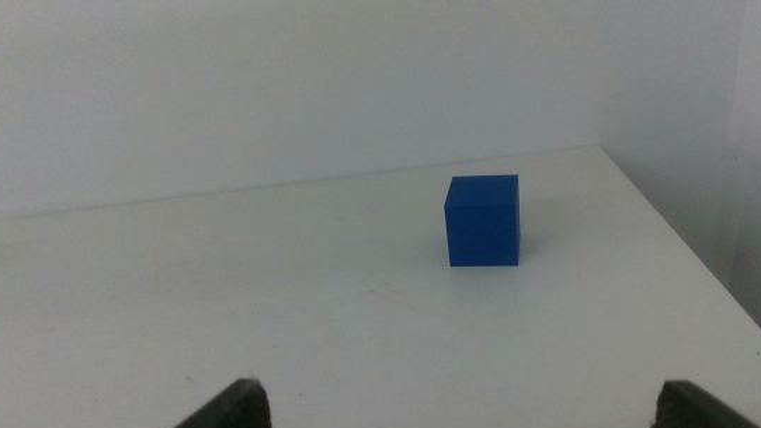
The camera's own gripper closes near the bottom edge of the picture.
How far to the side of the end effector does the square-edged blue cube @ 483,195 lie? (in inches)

right: 1.2 inches

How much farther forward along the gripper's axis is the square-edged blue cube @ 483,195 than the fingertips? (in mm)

324 millimetres

